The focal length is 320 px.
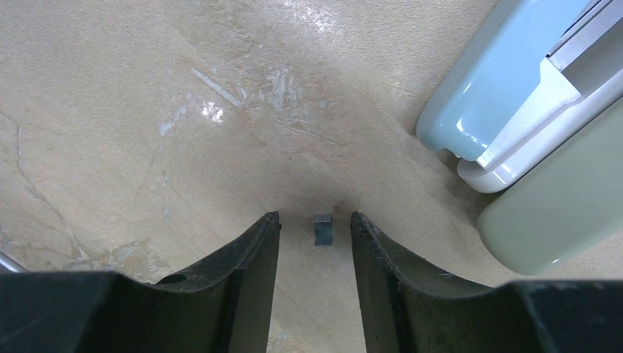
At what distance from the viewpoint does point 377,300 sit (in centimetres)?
8.6

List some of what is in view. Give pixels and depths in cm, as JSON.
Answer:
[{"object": "staple fragment", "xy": [322, 229], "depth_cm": 15.4}, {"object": "stapler", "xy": [507, 103], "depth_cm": 10.3}]

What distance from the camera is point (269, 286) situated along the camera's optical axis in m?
0.117

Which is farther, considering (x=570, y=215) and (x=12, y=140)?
(x=12, y=140)

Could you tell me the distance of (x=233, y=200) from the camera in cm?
15.6

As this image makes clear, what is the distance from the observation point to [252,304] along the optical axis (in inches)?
3.46

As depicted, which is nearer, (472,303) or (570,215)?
(472,303)

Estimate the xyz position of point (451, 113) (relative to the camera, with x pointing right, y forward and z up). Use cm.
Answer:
(4.6, 10.8, 2.3)

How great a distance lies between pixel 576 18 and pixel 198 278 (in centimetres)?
12.8

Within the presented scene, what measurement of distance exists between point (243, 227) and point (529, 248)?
0.397ft

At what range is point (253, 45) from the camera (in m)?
0.133

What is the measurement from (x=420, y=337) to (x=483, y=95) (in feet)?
0.269

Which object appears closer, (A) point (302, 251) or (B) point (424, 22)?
(B) point (424, 22)

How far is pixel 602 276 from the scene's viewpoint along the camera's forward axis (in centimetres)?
14.8

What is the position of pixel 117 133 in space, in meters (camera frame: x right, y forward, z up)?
(-0.096, 0.152, 0.023)

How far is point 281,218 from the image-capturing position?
0.156 m

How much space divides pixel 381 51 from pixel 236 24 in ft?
0.199

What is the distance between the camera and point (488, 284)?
155mm
